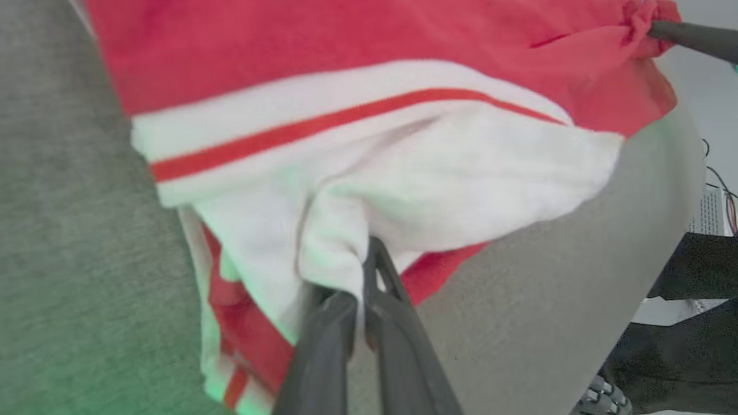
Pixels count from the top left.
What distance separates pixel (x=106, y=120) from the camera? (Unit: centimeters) 9.7 centimeters.
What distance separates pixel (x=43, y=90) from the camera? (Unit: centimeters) 9.1 centimeters.
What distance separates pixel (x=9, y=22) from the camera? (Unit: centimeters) 9.1 centimeters.
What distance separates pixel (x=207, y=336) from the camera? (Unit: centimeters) 9.7 centimeters.
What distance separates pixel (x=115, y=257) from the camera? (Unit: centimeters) 9.1 centimeters.
